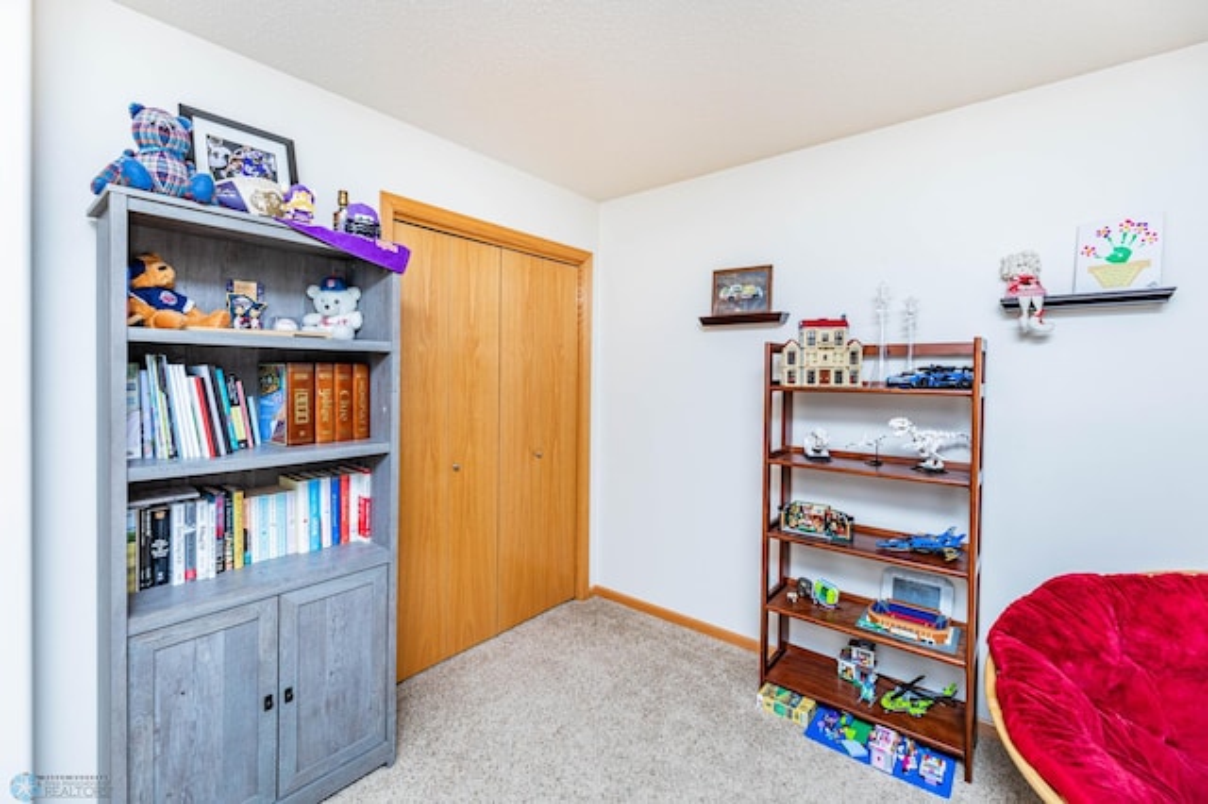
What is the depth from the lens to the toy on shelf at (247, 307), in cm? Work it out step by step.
Edge pixels: (247, 280), (247, 329)
True size across the view ≈ 16.2 cm
Apparent size = 329 - 280 = 49 px
Focal length ≈ 540 px
Distance from the camera = focal length × true size / apparent size = 540 × 16.2 / 49 = 178.5 cm
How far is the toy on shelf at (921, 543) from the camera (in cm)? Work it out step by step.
Edge pixels: (877, 548), (966, 535)
True size across the view ≈ 33.2 cm
Apparent size = √((966 - 877)² + (548 - 535)²) = 90 px
Distance from the camera = focal length × true size / apparent size = 540 × 33.2 / 90 = 199.2 cm
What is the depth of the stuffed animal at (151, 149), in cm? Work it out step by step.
Edge pixels: (90, 182), (214, 181)
True size across the view ≈ 32.9 cm
Apparent size = √((214 - 90)² + (182 - 181)²) = 124 px
Distance from the camera = focal length × true size / apparent size = 540 × 32.9 / 124 = 143.3 cm
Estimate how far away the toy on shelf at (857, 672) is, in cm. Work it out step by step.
Edge pixels: (860, 640), (860, 702)
True size across the view ≈ 25.1 cm
Apparent size = 702 - 640 = 62 px
Distance from the camera = focal length × true size / apparent size = 540 × 25.1 / 62 = 218.6 cm
